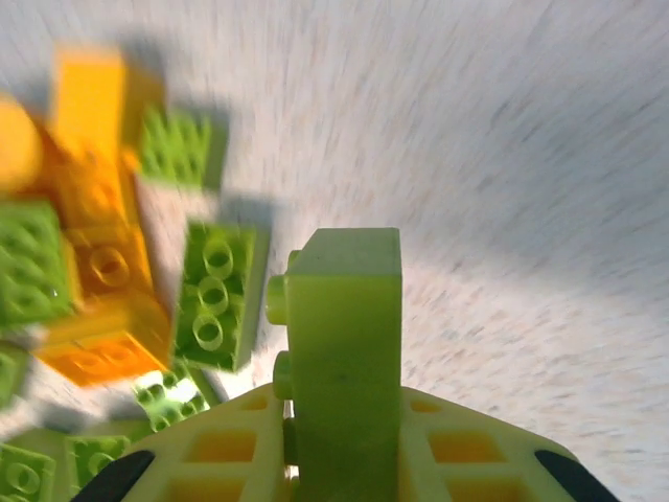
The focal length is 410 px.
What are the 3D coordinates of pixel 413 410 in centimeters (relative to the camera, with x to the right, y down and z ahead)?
(1.5, 3.0, 7.8)

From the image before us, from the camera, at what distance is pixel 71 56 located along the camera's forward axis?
0.17 metres

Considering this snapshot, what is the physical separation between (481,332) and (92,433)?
0.19 m

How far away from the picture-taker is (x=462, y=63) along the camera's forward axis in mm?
179

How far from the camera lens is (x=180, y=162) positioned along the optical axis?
7.09 inches

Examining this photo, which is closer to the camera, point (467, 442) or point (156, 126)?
point (467, 442)

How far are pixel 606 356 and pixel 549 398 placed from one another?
0.100ft

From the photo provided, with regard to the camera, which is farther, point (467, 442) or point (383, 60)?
point (383, 60)

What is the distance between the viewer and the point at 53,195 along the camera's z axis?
19.1 cm

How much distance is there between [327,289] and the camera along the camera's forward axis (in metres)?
0.06

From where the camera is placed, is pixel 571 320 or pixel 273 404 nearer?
pixel 273 404

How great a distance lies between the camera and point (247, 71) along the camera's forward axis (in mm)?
194

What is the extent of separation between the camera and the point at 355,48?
7.31 inches

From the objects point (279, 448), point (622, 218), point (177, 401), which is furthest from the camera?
point (177, 401)

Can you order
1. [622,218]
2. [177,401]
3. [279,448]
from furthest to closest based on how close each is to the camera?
[177,401]
[622,218]
[279,448]

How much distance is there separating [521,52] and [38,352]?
0.812 ft

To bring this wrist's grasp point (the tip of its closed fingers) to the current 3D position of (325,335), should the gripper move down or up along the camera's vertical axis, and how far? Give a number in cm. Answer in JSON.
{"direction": "up", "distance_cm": 2.2}

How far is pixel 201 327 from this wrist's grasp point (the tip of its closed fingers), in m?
0.11

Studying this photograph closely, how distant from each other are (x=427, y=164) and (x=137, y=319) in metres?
0.15

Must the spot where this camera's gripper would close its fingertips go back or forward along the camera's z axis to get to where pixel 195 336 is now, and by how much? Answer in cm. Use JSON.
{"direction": "forward", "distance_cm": 8.6}

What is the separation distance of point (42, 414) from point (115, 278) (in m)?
0.10

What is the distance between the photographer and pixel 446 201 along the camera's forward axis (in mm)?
182

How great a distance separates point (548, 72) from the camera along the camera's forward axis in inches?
6.85

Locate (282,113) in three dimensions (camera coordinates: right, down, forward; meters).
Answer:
(-0.025, -0.067, 0.192)

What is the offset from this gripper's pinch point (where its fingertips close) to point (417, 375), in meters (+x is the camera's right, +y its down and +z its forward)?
(0.036, 0.021, 0.095)

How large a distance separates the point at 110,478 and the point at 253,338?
13.6cm

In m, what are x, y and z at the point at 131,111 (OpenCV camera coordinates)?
(-0.089, -0.063, 0.177)
